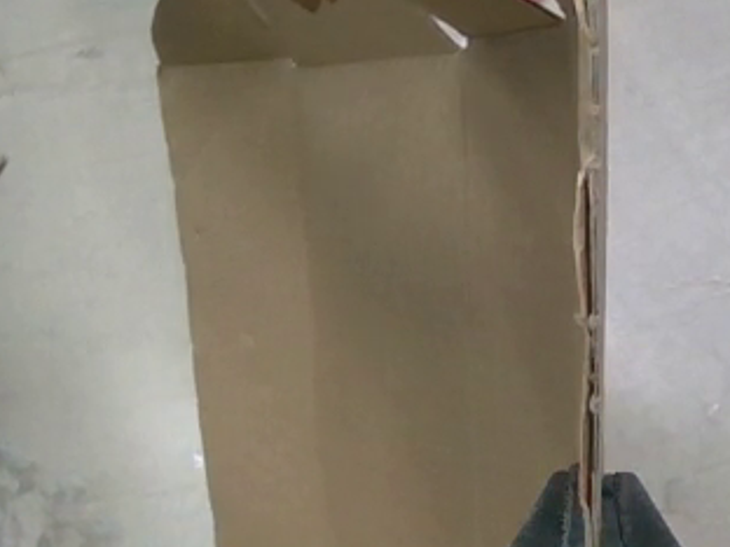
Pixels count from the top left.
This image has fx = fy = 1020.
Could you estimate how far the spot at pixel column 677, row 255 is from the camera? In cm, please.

About 38 centimetres

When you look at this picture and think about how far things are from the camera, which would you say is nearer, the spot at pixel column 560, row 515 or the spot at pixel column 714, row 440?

The spot at pixel column 560, row 515

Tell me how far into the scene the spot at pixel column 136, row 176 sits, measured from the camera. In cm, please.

About 50 centimetres

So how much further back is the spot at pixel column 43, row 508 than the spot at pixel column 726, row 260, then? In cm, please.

About 7 centimetres

